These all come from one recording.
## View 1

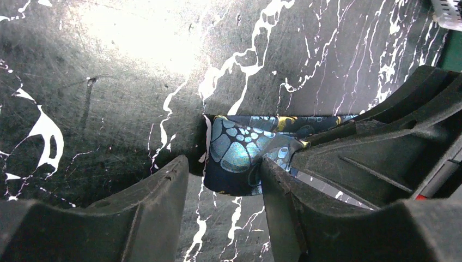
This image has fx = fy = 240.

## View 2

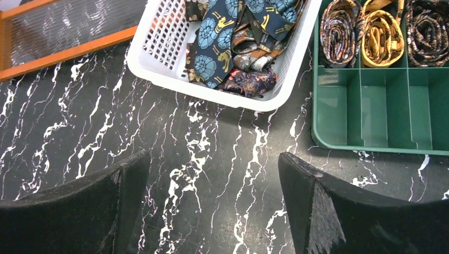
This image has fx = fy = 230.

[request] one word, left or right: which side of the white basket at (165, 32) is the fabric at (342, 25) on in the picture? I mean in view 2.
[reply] right
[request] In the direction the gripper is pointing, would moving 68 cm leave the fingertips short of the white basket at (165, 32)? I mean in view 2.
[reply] Nope
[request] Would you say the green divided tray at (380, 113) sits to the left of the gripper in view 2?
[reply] Nope
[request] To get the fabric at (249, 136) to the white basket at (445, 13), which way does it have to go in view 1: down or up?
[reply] up
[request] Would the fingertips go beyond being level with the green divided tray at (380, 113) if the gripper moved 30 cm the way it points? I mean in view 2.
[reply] Yep
